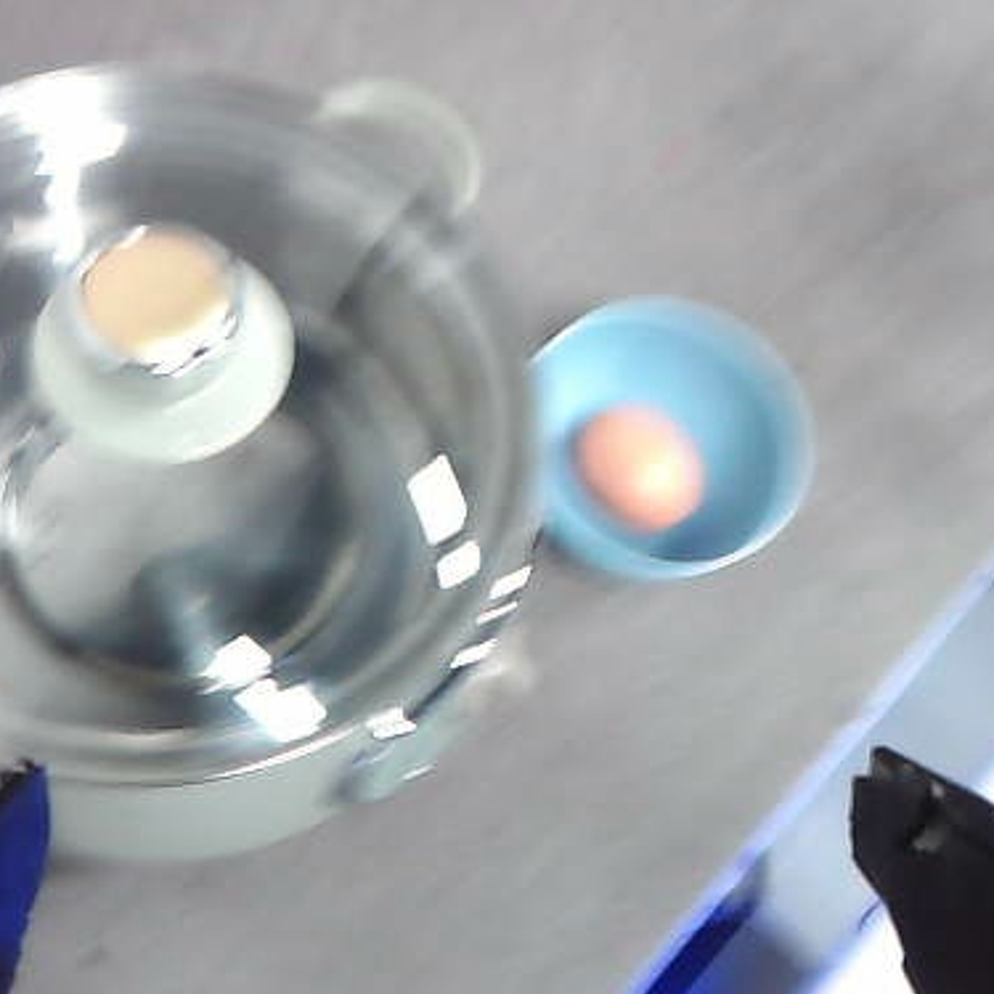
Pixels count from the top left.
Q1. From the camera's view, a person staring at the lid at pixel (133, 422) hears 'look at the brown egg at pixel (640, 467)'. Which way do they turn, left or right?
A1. right

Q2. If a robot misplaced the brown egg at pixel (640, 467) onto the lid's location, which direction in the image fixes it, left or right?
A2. right

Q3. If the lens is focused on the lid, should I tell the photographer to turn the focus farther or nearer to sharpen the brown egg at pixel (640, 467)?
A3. farther

